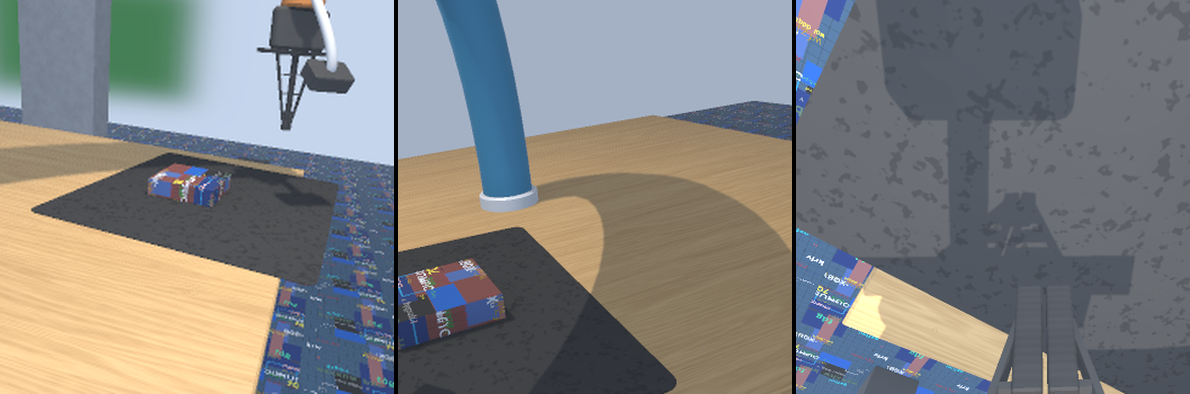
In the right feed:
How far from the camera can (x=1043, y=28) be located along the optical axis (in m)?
0.170

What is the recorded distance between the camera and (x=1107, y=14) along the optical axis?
0.163 meters

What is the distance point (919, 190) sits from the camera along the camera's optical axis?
22.2cm

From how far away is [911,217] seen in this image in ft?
0.761

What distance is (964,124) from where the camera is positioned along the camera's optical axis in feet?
0.649

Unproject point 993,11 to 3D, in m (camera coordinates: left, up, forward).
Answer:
(-0.001, 0.076, 0.169)

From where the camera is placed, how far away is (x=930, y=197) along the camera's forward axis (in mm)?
223

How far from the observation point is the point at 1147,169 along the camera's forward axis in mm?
196

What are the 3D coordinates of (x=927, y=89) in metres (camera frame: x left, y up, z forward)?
(0.029, 0.049, 0.191)

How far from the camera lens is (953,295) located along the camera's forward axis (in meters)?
0.261

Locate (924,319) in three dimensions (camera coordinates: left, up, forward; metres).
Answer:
(0.044, -0.082, 0.278)

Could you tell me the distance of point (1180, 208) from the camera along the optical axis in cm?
20.6
